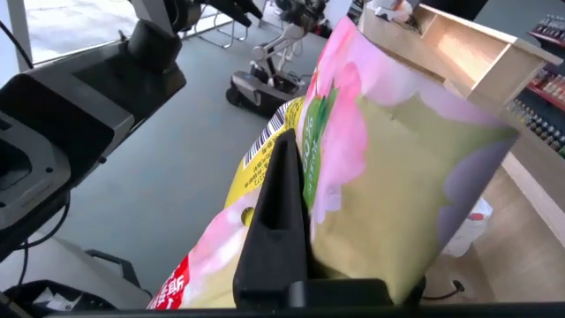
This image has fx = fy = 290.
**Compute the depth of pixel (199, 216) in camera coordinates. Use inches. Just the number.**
52.8

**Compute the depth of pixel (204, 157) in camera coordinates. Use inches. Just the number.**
65.1

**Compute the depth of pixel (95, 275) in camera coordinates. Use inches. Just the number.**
32.6

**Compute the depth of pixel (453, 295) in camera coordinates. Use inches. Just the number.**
22.3

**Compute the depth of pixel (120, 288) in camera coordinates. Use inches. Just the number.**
33.0

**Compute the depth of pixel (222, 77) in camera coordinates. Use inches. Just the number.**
98.4

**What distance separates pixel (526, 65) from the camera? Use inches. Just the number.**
33.6

